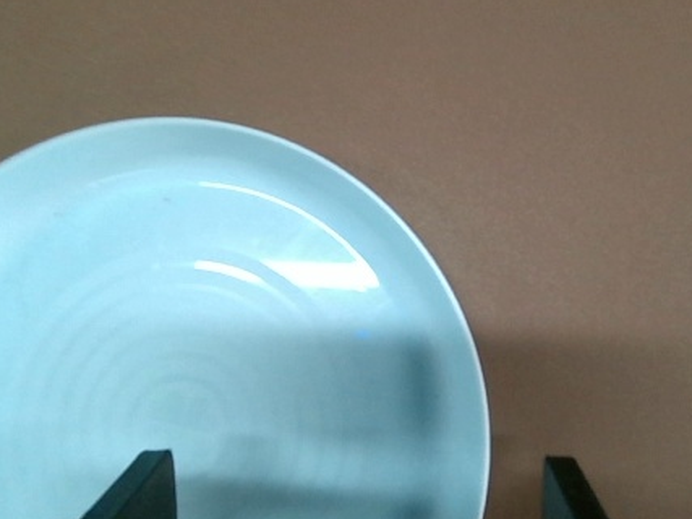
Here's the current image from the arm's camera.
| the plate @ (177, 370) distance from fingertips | 69 millimeters |
